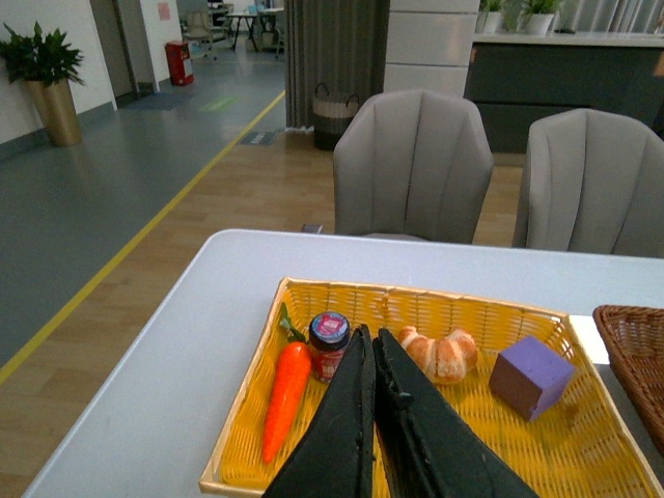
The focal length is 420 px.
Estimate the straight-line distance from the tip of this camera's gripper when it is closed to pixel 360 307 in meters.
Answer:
0.452

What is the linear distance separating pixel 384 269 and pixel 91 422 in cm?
47.6

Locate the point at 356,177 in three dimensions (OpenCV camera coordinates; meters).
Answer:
(0.069, -0.208, 1.126)

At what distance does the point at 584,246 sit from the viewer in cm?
108.2

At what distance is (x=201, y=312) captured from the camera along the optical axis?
625 millimetres

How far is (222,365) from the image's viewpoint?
53.1 centimetres

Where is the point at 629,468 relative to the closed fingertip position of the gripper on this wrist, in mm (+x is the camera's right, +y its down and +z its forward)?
(253, 166, 259)

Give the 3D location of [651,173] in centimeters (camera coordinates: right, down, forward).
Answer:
(76.9, -19.4, 98.5)

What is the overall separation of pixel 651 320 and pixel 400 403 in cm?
60.3

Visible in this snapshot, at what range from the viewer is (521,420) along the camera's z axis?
44.8cm

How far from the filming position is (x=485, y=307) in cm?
53.5

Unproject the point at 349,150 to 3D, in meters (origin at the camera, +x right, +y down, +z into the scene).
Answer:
(0.047, -0.272, 1.089)

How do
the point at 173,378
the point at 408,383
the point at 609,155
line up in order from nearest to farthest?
the point at 408,383 < the point at 173,378 < the point at 609,155

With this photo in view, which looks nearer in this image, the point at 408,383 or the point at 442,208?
the point at 408,383

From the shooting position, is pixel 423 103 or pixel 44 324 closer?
pixel 423 103

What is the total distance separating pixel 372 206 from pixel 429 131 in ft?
0.845

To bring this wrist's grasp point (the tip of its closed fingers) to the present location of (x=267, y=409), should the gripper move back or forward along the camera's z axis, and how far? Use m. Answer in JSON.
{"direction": "forward", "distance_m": 0.340}

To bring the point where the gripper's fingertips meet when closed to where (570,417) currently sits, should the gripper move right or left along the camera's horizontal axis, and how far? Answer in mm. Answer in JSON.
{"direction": "right", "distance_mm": 251}

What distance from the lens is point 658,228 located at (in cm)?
101.6

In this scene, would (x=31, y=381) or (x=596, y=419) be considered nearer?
(x=596, y=419)

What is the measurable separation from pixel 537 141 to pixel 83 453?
1033mm

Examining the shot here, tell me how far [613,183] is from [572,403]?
2.561ft

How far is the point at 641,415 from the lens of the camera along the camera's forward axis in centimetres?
42.9

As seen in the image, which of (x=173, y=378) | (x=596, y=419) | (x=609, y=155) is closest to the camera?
(x=596, y=419)

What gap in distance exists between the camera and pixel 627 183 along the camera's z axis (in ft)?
3.313

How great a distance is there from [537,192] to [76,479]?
99.2cm

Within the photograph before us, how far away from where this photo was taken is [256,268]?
725 millimetres
